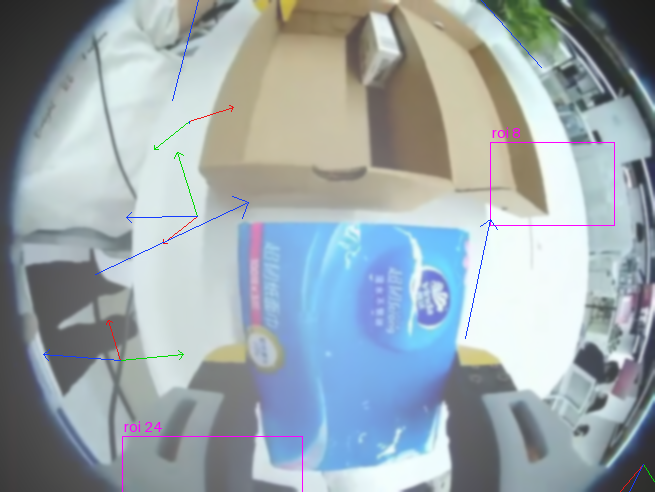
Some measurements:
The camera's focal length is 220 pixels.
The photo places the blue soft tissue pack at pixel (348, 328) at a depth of 0.062 metres.
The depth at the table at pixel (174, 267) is 0.167 metres.
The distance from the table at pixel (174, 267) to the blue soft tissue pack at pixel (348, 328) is 0.202 metres.
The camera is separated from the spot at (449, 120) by 0.128 metres.
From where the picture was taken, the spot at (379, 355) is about 0.062 metres away.
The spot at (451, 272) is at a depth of 0.071 metres.
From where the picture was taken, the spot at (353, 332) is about 0.062 metres away.
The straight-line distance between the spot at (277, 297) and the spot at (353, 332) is 0.026 metres.
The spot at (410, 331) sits 0.063 metres from the camera.
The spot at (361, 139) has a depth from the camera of 0.206 metres.
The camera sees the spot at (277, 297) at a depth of 0.064 metres.
